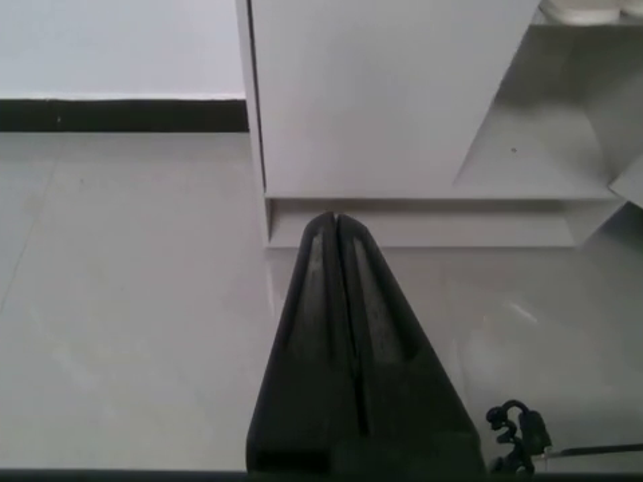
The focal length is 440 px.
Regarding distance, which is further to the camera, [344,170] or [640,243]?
[640,243]

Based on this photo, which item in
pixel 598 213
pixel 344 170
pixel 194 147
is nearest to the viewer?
pixel 344 170

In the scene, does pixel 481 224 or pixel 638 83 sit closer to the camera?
pixel 638 83

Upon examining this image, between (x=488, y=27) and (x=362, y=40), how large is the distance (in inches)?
4.72

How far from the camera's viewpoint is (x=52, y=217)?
727 mm

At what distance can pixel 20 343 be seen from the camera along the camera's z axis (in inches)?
24.07

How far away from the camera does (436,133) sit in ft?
1.741

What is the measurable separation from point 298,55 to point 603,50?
52.4cm

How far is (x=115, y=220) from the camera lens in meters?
0.734

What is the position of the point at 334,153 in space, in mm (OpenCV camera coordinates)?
(15, -108, 545)

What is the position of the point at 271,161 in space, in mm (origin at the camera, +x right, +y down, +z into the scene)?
(-64, -100, 550)

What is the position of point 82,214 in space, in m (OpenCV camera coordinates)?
(-0.415, -0.045, 0.735)

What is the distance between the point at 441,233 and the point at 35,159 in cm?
75.1

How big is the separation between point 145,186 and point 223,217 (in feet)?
0.523

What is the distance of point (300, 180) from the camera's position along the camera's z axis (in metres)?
0.582

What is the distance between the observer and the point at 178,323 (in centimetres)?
64.7

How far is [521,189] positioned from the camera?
25.15 inches

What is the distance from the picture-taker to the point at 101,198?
75.5 centimetres

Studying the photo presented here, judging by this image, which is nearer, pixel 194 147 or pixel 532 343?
pixel 532 343

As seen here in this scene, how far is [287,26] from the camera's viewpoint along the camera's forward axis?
0.407m

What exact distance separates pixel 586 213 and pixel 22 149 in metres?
1.006

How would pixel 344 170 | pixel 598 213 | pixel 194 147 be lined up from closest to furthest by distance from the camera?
pixel 344 170
pixel 598 213
pixel 194 147

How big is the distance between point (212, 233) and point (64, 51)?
0.391 meters
